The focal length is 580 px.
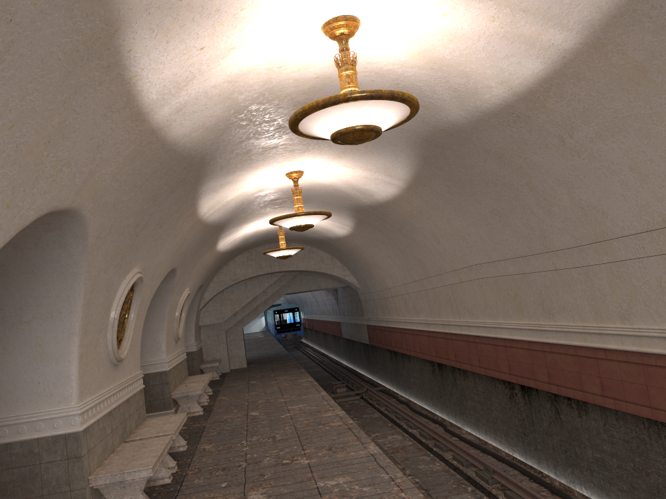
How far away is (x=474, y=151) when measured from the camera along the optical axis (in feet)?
22.0

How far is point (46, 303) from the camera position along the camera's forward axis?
18.0ft

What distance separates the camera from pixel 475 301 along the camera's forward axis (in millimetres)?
9868

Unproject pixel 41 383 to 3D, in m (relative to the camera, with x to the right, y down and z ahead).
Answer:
(-2.83, 1.30, 5.60)

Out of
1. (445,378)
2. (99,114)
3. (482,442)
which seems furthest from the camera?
(445,378)

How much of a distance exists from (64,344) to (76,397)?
21.2 inches

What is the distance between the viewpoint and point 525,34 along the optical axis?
4385mm

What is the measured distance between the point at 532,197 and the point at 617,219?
3.95 feet

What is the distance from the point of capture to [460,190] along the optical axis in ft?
26.0

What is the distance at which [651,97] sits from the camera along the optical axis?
14.1ft

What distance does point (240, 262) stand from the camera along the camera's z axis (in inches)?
726

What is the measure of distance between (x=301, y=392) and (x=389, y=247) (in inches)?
149

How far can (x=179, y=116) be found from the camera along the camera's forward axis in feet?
16.1

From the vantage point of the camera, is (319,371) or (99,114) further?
(319,371)

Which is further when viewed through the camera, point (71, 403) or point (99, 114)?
point (71, 403)

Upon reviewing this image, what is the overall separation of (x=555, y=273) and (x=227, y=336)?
15.2 metres

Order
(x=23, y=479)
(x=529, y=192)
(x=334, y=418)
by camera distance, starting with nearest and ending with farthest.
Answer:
(x=23, y=479) < (x=529, y=192) < (x=334, y=418)

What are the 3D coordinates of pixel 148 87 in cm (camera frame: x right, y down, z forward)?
(-129, -114, 405)

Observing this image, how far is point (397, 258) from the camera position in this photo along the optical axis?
1309 cm

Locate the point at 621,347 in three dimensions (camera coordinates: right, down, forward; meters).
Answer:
(3.04, 1.04, 6.09)

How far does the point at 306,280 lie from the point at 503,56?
1677 centimetres

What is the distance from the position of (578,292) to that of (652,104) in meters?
2.91

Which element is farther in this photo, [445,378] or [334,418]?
[445,378]
